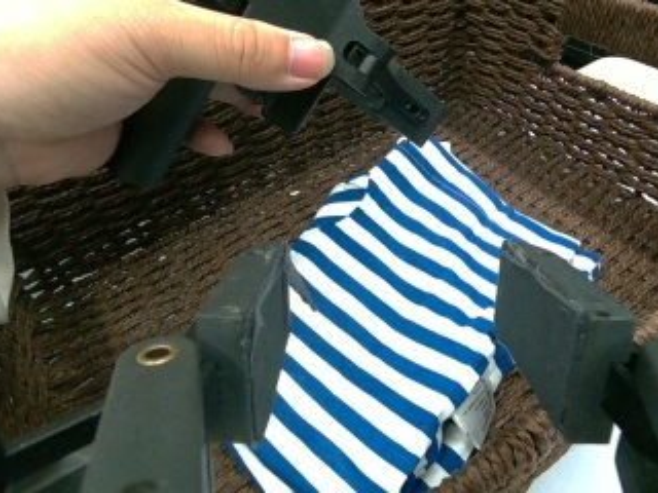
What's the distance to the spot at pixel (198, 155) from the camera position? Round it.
Approximately 30 cm

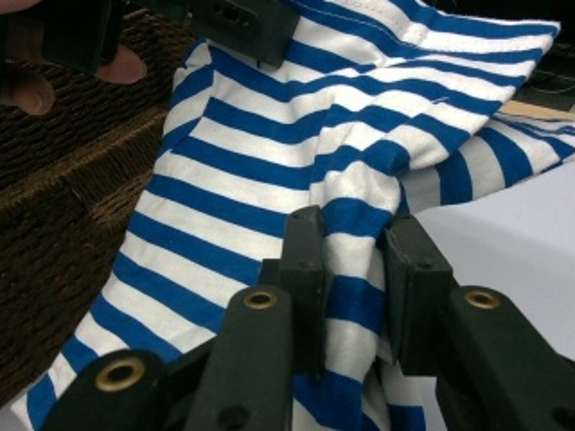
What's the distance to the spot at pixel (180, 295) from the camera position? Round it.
Approximately 13 cm

